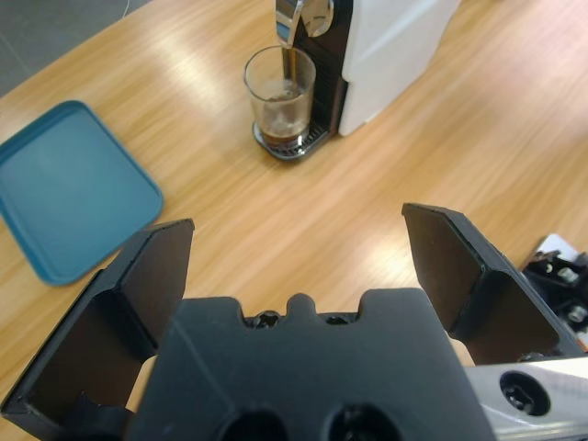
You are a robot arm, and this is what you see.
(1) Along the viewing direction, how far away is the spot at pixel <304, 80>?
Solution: 0.298 metres.
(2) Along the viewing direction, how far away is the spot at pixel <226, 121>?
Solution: 0.387 metres.
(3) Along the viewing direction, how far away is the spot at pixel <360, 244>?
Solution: 0.341 metres.
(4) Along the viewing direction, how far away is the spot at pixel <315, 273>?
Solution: 0.331 metres.
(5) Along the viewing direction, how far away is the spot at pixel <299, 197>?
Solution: 0.358 metres.
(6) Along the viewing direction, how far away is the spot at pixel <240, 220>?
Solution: 0.349 metres.
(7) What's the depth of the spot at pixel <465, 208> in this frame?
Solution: 0.354 metres.
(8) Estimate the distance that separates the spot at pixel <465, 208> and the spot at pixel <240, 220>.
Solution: 0.292 metres.
